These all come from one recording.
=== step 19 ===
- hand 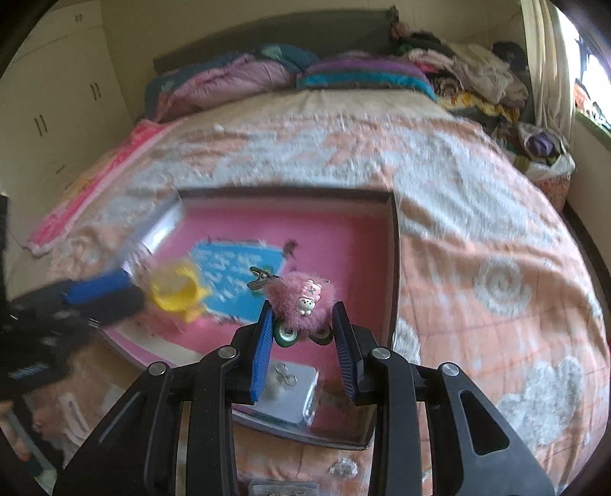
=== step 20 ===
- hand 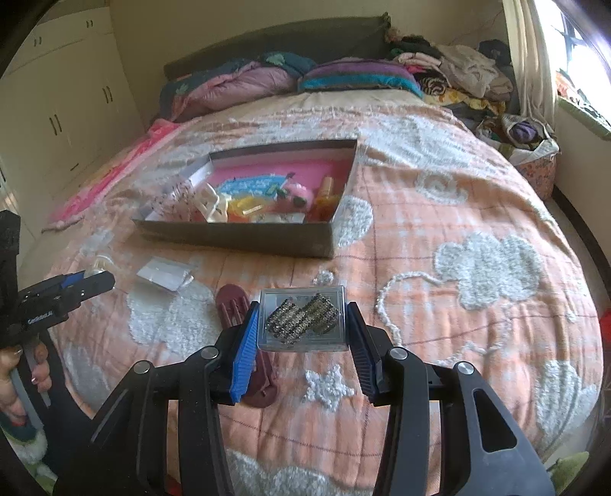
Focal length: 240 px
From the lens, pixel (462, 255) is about 7.7 inches away.
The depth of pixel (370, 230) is 9.3 inches.
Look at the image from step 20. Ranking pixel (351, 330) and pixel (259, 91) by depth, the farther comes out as pixel (259, 91).
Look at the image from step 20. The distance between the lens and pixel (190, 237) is 10.1 inches.
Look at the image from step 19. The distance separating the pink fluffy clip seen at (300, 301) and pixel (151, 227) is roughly 10.7 inches.
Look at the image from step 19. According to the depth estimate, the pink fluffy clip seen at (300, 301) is 4.3 inches from the camera.
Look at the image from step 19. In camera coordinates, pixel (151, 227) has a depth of 10.8 inches.
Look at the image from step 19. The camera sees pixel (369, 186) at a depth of 11.6 inches.
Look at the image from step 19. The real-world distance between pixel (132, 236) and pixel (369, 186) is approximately 12.7 inches.
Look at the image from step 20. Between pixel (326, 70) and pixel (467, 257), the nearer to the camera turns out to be pixel (467, 257).
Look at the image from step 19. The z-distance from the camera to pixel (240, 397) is 2.5 inches.
